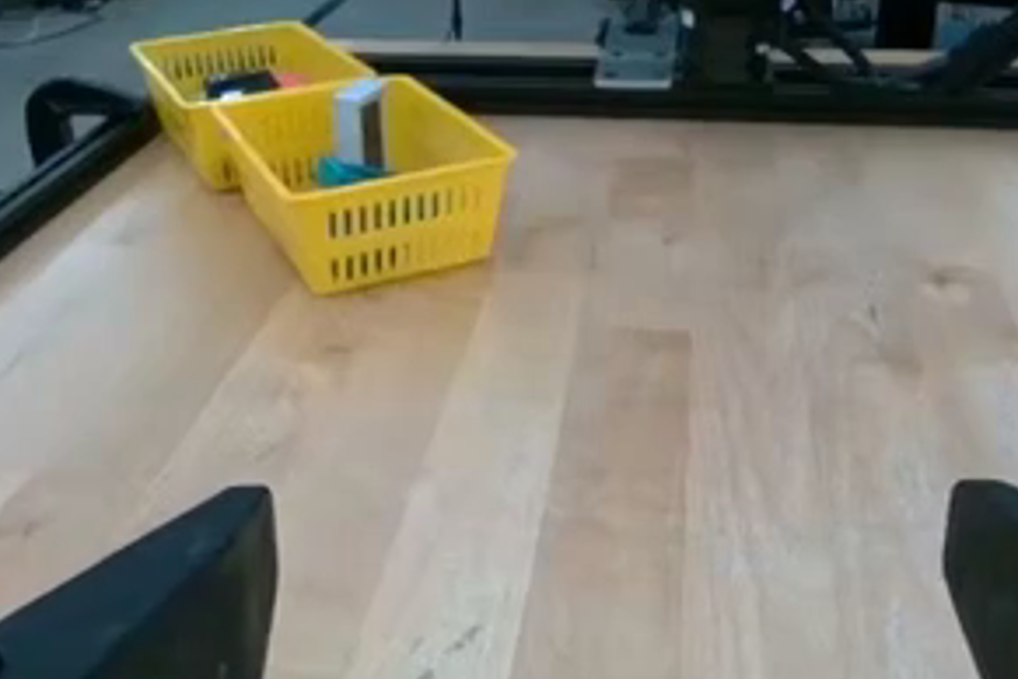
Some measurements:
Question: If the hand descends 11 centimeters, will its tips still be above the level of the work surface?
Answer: Yes

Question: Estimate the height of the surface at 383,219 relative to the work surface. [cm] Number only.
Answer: 3.5

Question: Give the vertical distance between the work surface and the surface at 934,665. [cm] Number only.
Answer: 0.0

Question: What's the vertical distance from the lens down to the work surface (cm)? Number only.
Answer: 24.8

